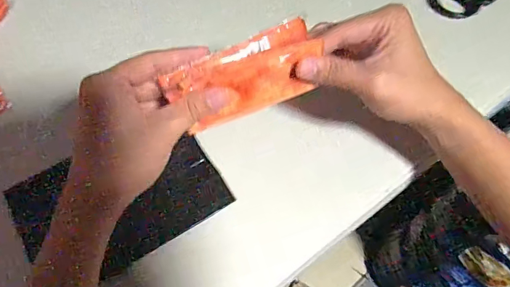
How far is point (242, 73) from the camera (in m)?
0.299
